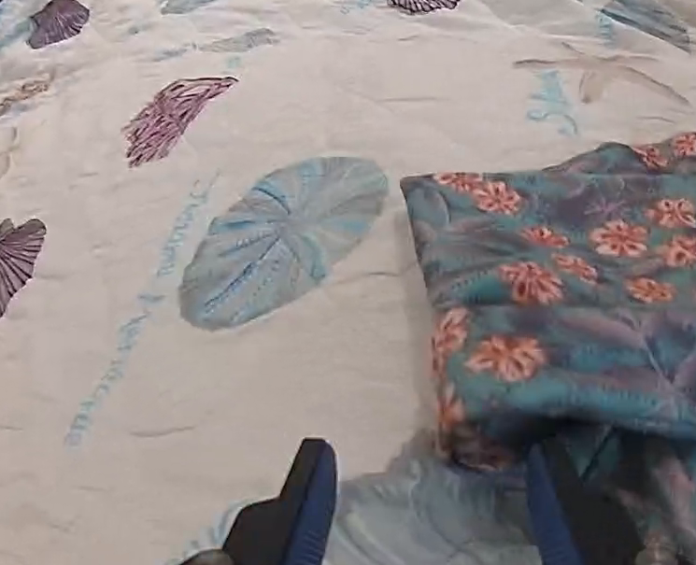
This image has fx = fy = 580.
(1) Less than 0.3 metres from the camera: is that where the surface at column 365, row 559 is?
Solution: Yes.
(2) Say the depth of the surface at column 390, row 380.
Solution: Around 0.172 metres.
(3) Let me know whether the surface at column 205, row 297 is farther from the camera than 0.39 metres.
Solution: No.
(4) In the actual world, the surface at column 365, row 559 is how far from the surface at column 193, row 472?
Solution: Around 0.070 metres.
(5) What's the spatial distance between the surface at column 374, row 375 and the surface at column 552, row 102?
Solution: Around 0.194 metres.
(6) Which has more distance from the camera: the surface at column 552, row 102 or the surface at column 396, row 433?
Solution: The surface at column 552, row 102.
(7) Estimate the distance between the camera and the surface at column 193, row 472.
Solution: Around 0.174 metres.
